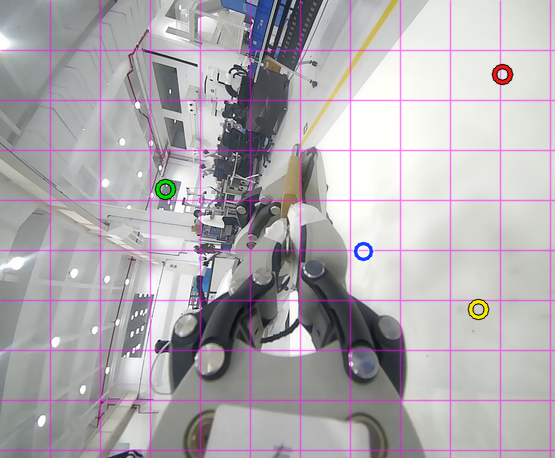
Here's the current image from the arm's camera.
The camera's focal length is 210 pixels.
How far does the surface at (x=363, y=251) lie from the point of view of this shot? 0.352 m
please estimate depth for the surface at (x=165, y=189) 6.178 m
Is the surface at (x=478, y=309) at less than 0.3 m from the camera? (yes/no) yes
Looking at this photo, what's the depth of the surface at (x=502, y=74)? 0.186 m
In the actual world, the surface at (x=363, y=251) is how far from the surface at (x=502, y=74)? 0.273 m
